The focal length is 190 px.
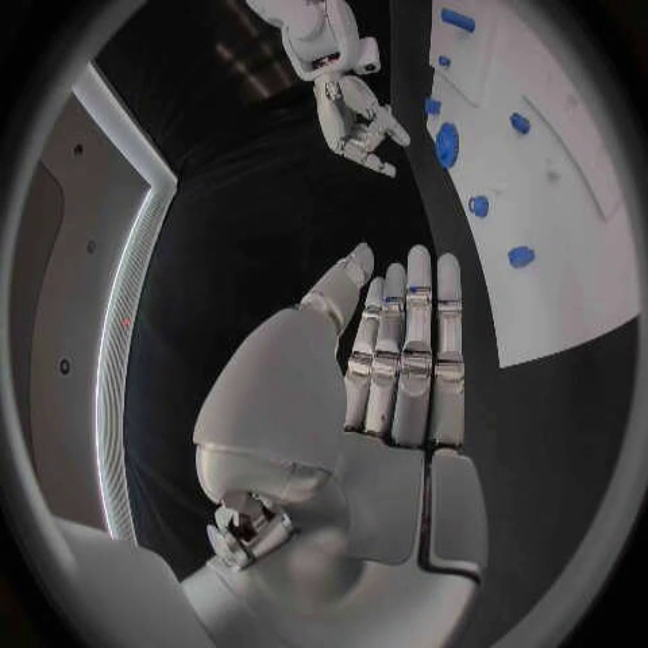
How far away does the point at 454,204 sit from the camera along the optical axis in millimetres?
231

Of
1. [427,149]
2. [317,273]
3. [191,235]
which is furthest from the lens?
[191,235]

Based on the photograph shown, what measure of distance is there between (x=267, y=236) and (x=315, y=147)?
513mm

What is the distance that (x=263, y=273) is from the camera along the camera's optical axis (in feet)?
2.265

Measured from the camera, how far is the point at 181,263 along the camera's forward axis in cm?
81.5

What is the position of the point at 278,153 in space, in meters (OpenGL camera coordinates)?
(-0.275, 0.805, -0.877)

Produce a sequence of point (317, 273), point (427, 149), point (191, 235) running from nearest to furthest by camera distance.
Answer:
point (427, 149) → point (317, 273) → point (191, 235)

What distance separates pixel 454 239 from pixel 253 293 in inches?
25.75

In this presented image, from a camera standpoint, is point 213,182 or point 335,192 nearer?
point 335,192

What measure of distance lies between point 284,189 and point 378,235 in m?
0.497

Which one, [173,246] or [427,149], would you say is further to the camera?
[173,246]

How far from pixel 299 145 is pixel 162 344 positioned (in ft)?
3.703

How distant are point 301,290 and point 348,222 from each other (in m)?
0.280

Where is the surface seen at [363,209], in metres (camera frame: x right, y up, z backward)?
(0.147, 0.365, -0.663)

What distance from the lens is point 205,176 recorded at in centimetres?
100.8

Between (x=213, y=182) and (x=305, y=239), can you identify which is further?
(x=213, y=182)

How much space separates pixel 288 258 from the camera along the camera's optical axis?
2.236 feet

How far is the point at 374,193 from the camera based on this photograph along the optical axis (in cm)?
67.3

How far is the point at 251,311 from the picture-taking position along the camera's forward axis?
0.664m

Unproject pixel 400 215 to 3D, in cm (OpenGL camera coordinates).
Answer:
(28.0, 33.7, -62.2)

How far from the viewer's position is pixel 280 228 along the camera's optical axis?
2.383ft

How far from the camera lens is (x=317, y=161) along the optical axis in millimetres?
790

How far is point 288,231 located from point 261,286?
0.703ft
